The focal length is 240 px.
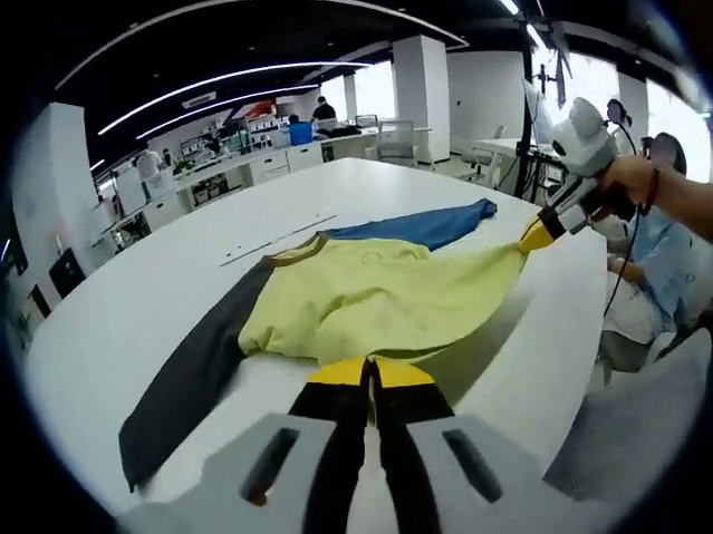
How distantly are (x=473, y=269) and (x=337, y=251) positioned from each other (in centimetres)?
23.9

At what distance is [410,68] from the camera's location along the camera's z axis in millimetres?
3103

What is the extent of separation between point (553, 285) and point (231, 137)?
6.03 m

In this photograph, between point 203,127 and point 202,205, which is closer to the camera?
point 202,205

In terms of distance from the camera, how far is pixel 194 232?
60.6 cm

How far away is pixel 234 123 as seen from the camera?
424.4 centimetres

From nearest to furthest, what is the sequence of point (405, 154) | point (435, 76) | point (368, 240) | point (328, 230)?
point (368, 240), point (328, 230), point (405, 154), point (435, 76)

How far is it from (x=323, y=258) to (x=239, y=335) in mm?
190

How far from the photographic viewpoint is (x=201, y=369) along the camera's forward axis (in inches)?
9.00

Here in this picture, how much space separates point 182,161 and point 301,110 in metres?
3.90

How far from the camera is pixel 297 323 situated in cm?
26.7

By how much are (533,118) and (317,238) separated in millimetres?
727

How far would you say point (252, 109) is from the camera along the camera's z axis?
5132mm

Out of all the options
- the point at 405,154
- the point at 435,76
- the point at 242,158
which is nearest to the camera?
the point at 242,158

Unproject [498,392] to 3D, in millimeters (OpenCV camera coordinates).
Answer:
(137, 125, 175)

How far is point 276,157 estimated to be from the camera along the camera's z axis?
2063mm

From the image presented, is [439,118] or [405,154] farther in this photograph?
[439,118]

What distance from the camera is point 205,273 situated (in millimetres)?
409

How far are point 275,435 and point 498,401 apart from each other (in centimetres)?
21.2

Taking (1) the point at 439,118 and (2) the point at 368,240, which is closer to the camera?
(2) the point at 368,240

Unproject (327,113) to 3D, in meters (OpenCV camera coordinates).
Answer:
(-0.627, -3.118, 4.027)

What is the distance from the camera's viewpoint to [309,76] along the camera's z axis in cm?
512.7

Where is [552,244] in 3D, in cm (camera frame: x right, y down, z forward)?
(39.7, -4.2, 35.3)
